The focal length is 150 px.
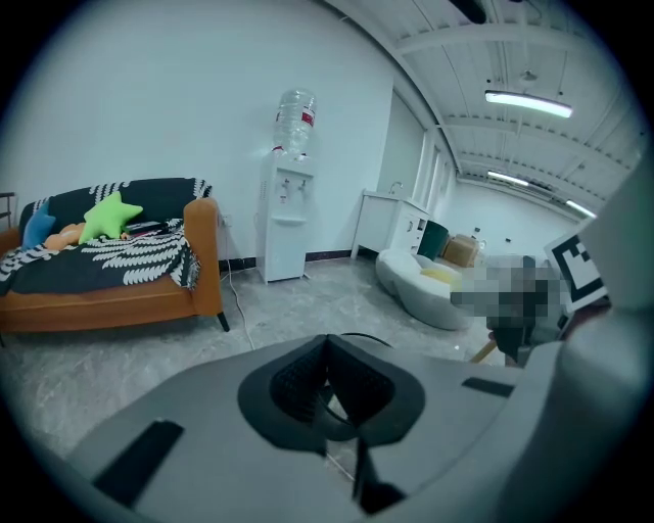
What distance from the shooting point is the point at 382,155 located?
5.043ft

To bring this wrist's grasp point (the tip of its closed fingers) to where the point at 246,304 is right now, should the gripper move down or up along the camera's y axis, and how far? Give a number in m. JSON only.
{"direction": "down", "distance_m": 0.191}

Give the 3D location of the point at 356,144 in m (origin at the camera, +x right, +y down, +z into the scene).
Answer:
(0.302, -1.124, 1.270)

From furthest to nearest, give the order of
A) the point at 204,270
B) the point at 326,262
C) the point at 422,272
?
the point at 326,262
the point at 422,272
the point at 204,270

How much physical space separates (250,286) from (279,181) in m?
0.670

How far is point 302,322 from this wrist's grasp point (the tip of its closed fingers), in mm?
688

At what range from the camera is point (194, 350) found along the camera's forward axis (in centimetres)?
43.6

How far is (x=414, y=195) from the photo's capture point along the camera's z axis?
2643 millimetres

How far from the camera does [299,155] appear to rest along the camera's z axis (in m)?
0.795

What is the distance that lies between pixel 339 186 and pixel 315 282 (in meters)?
0.921

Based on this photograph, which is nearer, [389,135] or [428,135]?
[389,135]

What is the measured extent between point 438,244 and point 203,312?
2.994 metres

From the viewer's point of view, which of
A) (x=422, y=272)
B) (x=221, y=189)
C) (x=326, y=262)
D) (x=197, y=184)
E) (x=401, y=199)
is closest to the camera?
(x=197, y=184)

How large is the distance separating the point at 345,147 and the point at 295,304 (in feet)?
4.592

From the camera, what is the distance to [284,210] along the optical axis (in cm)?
89.0

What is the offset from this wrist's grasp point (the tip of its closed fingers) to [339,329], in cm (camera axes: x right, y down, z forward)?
(6.6, 29.4, 61.7)

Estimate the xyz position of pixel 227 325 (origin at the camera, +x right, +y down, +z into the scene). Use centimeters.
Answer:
(-42.2, 28.3, 57.2)

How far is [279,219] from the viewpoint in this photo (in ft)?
2.831

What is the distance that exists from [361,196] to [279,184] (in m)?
1.046

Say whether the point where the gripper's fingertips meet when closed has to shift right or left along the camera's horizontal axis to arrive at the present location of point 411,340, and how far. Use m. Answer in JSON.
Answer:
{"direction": "right", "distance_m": 0.450}

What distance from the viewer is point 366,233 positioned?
63.91 inches

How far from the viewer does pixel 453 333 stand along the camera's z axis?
2.511ft

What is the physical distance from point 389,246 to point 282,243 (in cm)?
102.3

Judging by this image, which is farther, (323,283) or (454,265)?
(454,265)

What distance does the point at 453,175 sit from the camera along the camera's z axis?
350.1 centimetres

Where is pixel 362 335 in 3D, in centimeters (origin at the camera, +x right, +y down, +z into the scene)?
(10.1, 20.4, 38.5)
